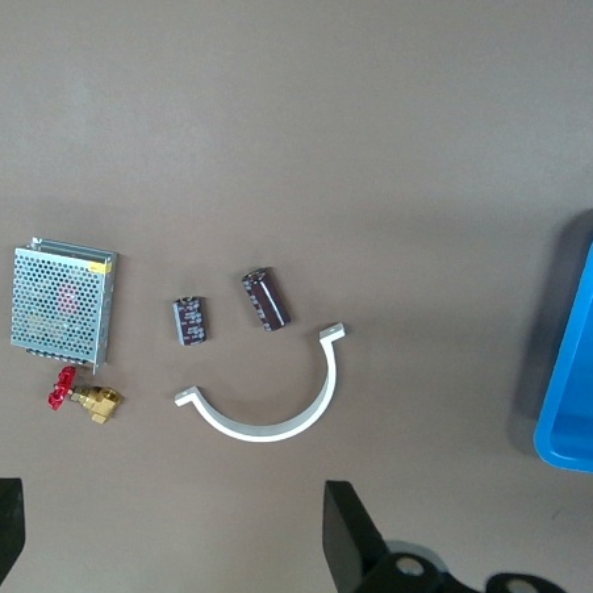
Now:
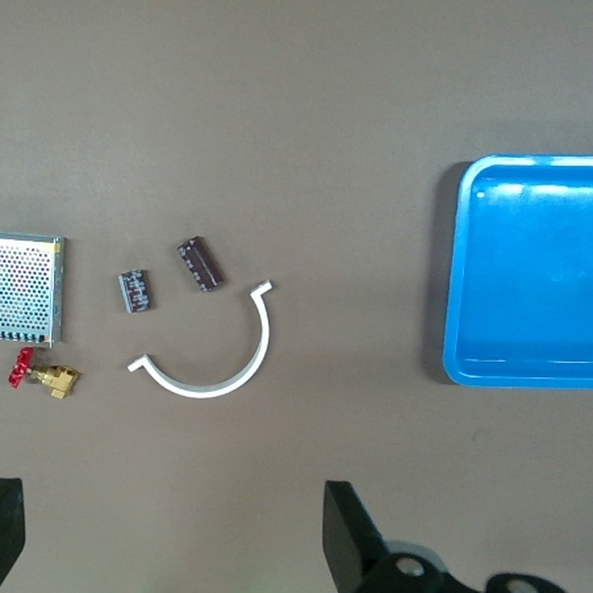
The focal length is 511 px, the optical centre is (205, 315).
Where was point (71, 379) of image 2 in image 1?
[114, 405]
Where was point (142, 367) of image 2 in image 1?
[190, 402]
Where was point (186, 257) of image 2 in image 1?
[251, 291]
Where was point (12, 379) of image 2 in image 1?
[51, 401]
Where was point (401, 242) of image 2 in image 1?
[506, 295]
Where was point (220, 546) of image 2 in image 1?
[255, 587]
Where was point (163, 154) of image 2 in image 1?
[237, 169]
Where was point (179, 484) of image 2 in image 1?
[218, 522]
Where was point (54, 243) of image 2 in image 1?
[105, 264]
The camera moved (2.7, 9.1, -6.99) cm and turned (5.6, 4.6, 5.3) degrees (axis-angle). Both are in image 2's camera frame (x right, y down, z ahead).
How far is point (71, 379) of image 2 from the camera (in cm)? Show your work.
Same point in image 1: (114, 405)
Lens distortion: small
Corrected for the turn = (114, 405) rotated by (-5.6, -4.6, -5.3) degrees = (80, 470)
Parallax in y = 470 − 379 = 91 px
Pixels from centre = 470 − 315 = 155 px
Depth = (focal length × move down − pixels from centre × move ahead) ÷ parallax = (511 × 9.1 − 155 × (-6.99)) ÷ 91 = (4650.1 − (-1083.45)) ÷ 91 = 5733.55 ÷ 91 = 63.0 cm
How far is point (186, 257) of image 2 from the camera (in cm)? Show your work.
Same point in image 1: (251, 291)
Lens distortion: small
Corrected for the turn = (251, 291) rotated by (-5.6, -4.6, -5.3) degrees = (210, 339)
Parallax in y = 339 − 257 = 82 px
Pixels from centre = 339 − 315 = 24 px
Depth = (focal length × move down − pixels from centre × move ahead) ÷ parallax = (511 × 9.1 − 24 × (-6.99)) ÷ 82 = (4650.1 − (-167.76)) ÷ 82 = 4817.86 ÷ 82 = 58.8 cm
